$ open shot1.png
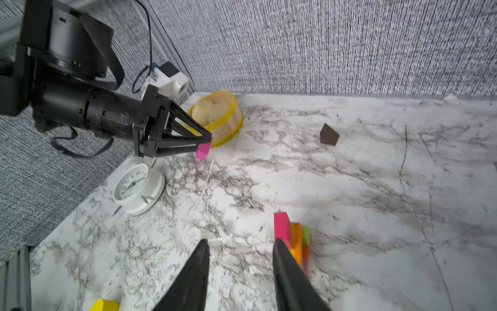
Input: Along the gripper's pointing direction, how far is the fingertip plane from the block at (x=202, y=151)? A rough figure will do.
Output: 18 cm.
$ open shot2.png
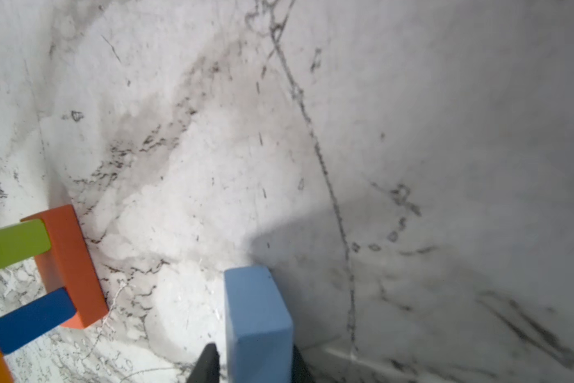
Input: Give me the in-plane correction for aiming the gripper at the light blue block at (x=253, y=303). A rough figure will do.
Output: Right 0 cm, up 3 cm.
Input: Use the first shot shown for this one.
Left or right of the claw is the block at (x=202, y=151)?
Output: Left.
